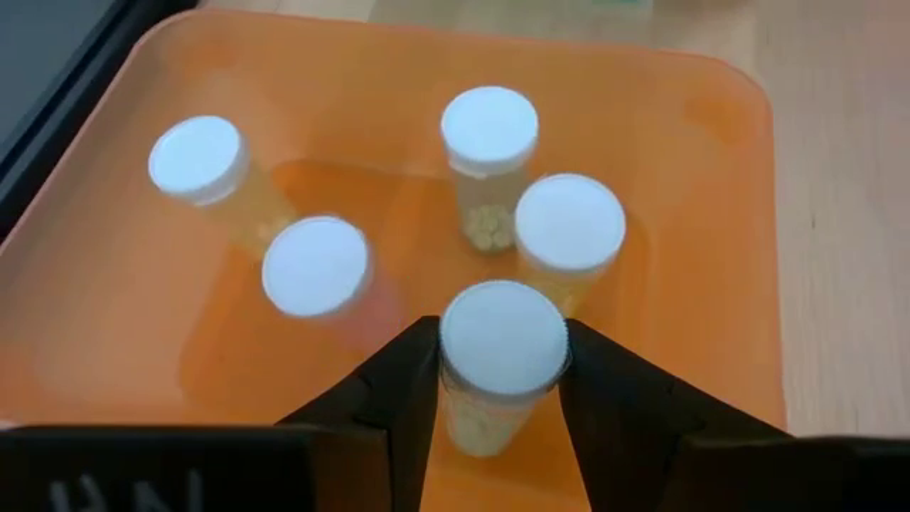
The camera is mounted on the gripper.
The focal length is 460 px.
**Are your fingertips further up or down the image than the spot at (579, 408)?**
Up

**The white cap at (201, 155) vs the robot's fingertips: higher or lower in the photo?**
Higher

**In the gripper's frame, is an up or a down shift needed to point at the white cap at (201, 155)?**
Up

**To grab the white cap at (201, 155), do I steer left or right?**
Left

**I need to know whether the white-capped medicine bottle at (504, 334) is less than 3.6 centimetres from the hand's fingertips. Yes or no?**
Yes

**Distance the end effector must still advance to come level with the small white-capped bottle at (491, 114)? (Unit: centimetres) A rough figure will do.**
3 centimetres

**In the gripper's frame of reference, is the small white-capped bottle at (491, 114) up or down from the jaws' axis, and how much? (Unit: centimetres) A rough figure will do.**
Up 5 centimetres

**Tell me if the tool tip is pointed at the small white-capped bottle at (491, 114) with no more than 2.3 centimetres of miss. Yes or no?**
No

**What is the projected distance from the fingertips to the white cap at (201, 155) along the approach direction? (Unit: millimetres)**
30 millimetres

